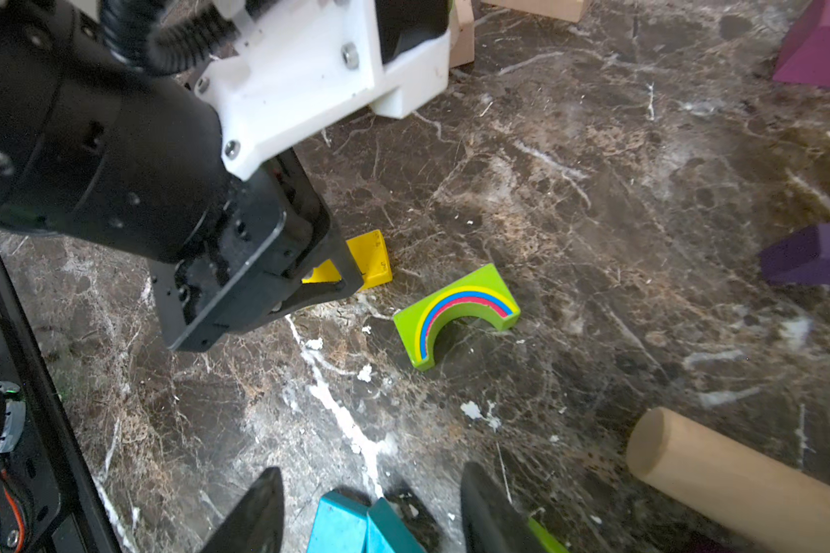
Robot, how far up or down in your own frame do you need to shift to line up with the yellow block @ (368, 247)? I need it in cm. Answer in JSON. Positive means up.
Answer:
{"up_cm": 1.9}
In the direction the gripper is pointing, how far off is the plain wooden cylinder @ (739, 487)? I need it in cm. Answer in JSON.
Answer:
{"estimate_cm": 1.7}
For the gripper to line up with the plain wooden cylinder @ (739, 487), what vertical move in the gripper's own frame is needed? I need it in cm. Answer in JSON. Positive means up.
Answer:
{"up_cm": -2.6}
Do I correct left or right to get aligned with the plain wooden cylinder @ (739, 487)? Answer in JSON.
Answer:
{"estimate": "right"}
How far ahead along the tool axis is the yellow block @ (368, 247) from the TCP? I need it in cm. Answer in JSON.
Answer:
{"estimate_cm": 13.3}
